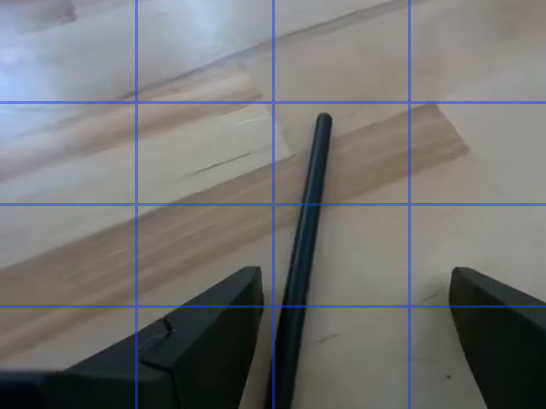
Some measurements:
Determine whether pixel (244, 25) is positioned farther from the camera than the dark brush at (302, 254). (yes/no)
yes
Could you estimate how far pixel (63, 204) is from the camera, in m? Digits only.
0.107
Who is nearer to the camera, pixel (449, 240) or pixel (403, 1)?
pixel (449, 240)
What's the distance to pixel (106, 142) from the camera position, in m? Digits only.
0.113
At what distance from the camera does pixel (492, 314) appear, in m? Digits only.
0.076
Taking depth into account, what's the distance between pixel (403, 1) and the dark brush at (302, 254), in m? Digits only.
0.094
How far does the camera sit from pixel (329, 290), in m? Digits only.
0.092
